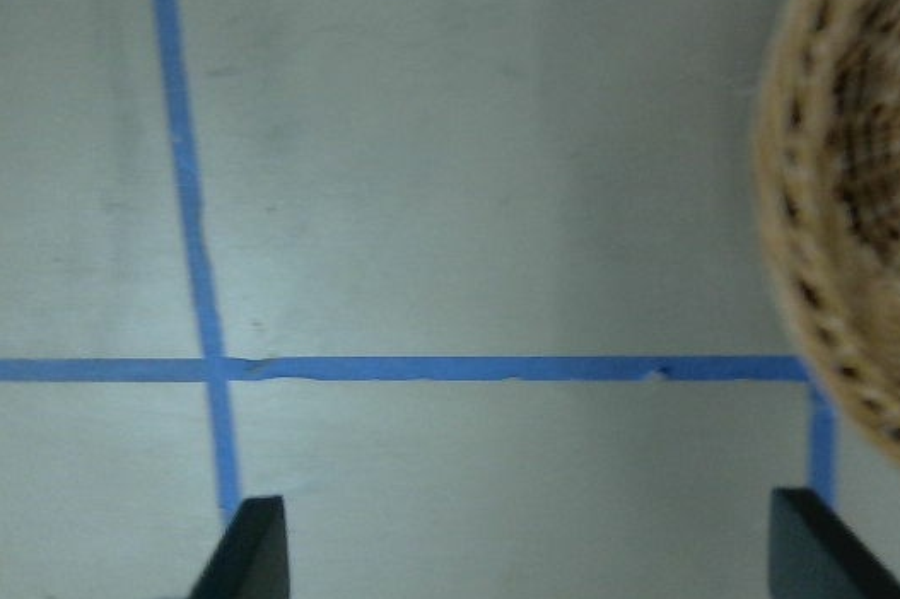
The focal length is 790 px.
1. What distance lies between the wicker basket @ x=883, y=99 and the tips of the gripper?
A) 131 millimeters
B) 191 millimeters
C) 90 millimeters
B
